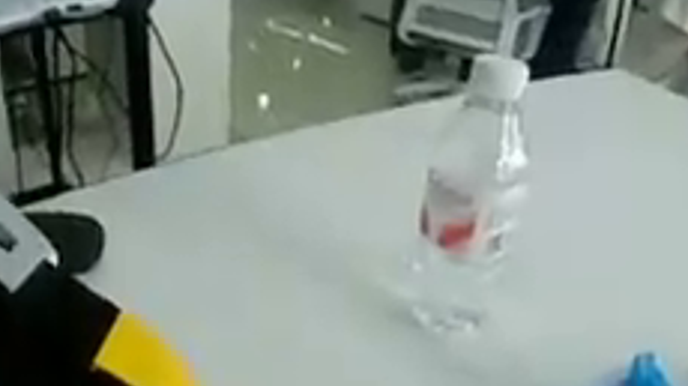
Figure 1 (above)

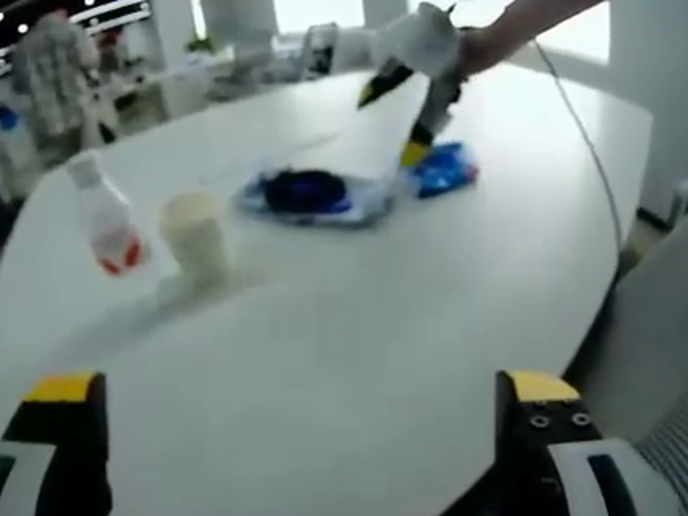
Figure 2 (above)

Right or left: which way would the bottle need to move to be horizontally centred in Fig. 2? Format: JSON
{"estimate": "right"}
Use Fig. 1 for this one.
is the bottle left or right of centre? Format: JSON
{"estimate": "right"}
